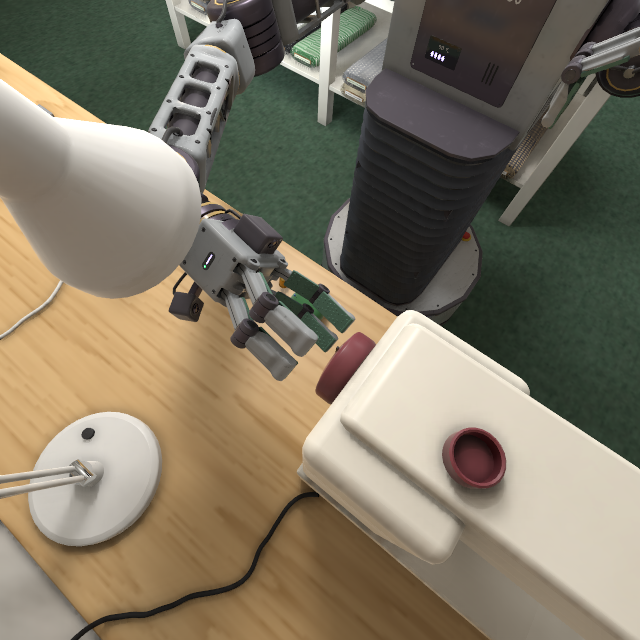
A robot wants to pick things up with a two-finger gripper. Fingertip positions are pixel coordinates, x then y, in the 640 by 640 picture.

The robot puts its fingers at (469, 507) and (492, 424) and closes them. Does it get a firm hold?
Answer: Yes

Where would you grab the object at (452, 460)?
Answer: [[455, 414], [486, 507]]

